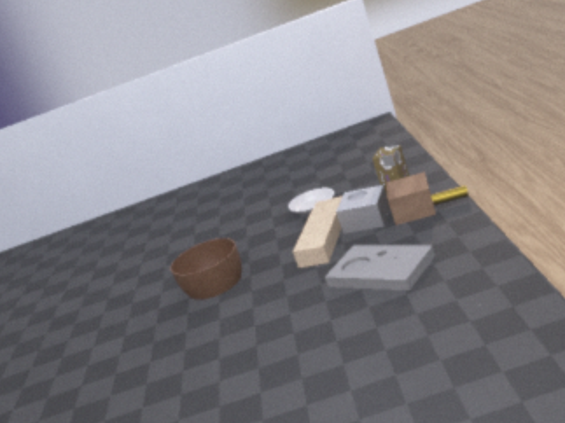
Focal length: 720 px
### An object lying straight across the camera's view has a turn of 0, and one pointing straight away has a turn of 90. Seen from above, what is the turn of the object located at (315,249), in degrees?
75 deg.

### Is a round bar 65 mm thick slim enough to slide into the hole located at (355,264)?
No.

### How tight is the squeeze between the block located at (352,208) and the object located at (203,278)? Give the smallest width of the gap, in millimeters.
163 mm.

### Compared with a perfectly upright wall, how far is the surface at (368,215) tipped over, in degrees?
1 deg.

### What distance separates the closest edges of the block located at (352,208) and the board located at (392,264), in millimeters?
78 mm.

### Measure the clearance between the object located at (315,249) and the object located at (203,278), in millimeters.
90 mm.

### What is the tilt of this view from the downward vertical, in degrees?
69 deg.

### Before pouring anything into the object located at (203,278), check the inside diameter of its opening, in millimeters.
103 mm.

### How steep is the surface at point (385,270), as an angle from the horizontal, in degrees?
1 deg.

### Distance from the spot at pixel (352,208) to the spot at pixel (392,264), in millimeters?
173 mm.

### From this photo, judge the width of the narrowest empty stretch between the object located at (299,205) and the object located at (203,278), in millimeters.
147 mm.

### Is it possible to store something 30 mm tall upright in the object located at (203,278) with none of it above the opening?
Yes.

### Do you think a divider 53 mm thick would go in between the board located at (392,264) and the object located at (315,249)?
No.

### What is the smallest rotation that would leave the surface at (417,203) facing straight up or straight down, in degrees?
89 deg.

